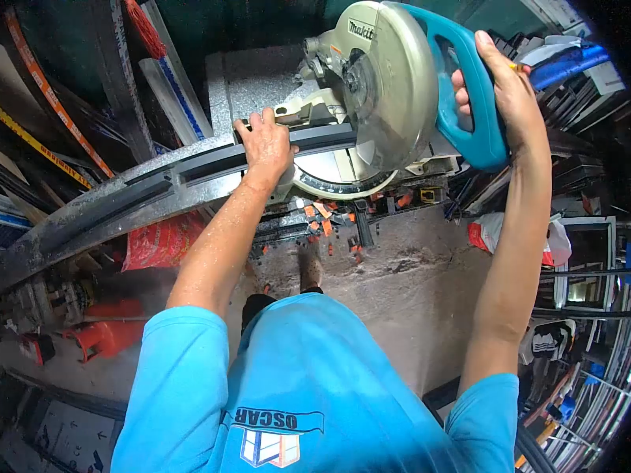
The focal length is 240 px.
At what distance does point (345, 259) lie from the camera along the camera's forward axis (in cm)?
141.4

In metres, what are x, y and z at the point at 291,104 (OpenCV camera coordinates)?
(-0.041, -0.254, 0.416)

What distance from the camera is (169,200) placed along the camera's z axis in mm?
459

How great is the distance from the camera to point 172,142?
31.76 inches

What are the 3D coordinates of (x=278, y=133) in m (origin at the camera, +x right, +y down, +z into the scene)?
(-0.062, -0.186, 0.405)

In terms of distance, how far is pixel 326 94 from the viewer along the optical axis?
0.50 m

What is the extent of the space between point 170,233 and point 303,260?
0.74 meters

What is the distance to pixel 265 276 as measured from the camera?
1.36 m

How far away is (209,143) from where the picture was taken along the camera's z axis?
1.555 ft

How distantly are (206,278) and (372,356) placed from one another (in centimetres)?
25.9

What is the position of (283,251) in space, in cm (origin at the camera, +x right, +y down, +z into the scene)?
(-18.1, 8.6, 135.9)

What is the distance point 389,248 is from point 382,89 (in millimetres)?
1284

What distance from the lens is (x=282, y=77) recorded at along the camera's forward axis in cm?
56.6

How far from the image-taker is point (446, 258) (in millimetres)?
1465

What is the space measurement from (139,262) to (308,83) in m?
0.82

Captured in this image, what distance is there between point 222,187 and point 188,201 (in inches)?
3.23

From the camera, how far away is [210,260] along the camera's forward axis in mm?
251
